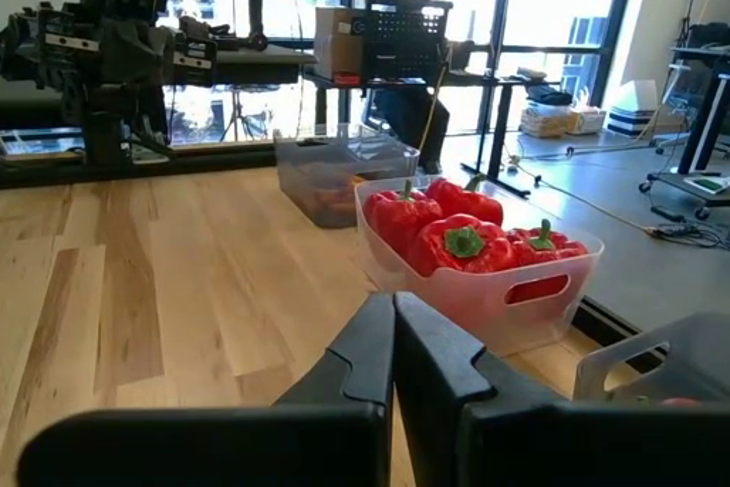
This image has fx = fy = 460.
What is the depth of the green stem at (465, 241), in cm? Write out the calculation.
Real size ≈ 2.8 cm
Endpoints: (445, 246), (482, 238)
Apparent size = √((482 − 445)² + (246 − 238)²) = 38 px
Distance from the camera = focal length × real size / apparent size = 460 × 2.8 / 38 = 33.9 cm
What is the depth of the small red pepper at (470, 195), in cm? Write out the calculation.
Real size ≈ 6.2 cm
Endpoints: (430, 188), (495, 200)
Apparent size = √((495 − 430)² + (200 − 188)²) = 66 px
Distance from the camera = focal length × real size / apparent size = 460 × 6.2 / 66 = 43.2 cm
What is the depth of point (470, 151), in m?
4.00
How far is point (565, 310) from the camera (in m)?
0.35
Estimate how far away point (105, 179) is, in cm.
66.7
